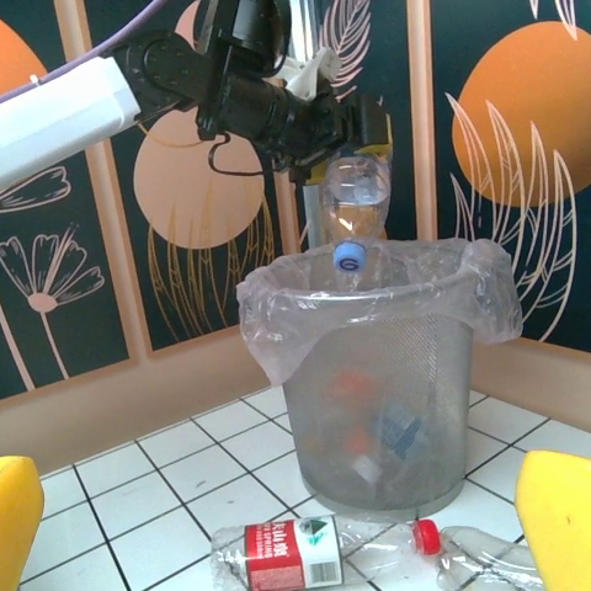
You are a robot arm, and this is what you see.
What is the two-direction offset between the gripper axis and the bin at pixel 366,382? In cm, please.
Right 9.6 cm, then down 21.7 cm
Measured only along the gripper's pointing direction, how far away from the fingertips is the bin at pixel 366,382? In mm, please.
About 330 mm
